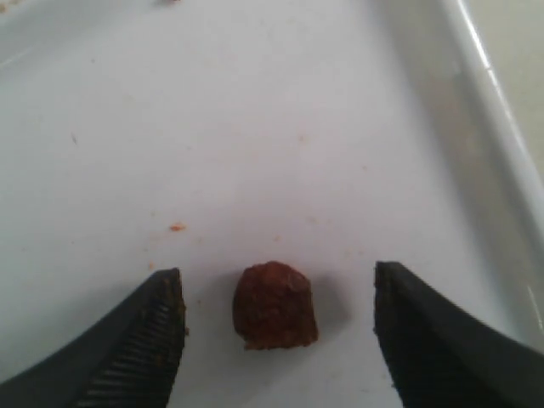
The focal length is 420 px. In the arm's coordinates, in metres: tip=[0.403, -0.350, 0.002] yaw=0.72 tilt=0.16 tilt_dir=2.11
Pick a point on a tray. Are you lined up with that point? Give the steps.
Tray: at (321, 136)
Spot straight below the gripper: (276, 296)
Offset right in the picture ≈ 0.015 m
Offset up in the picture ≈ 0.044 m
Picture right, in the arm's axes = (cos(yaw), sin(yaw)) = (cos(0.72), sin(0.72)) = (0.752, 0.659)
Picture up, in the arm's axes = (-sin(yaw), cos(yaw)) = (-0.659, 0.752)
Move = offset right × picture right + offset up × picture up = 0.015 × (0.752, 0.659) + 0.044 × (-0.659, 0.752) = (-0.018, 0.043) m
Target = tip + move = (0.403, -0.350) + (-0.018, 0.043) = (0.385, -0.307) m
Distance to move = √((-0.018)² + 0.043²) = 0.047 m
Lined up (within 0.02 m)? 0.047 ≥ 0.02, so no
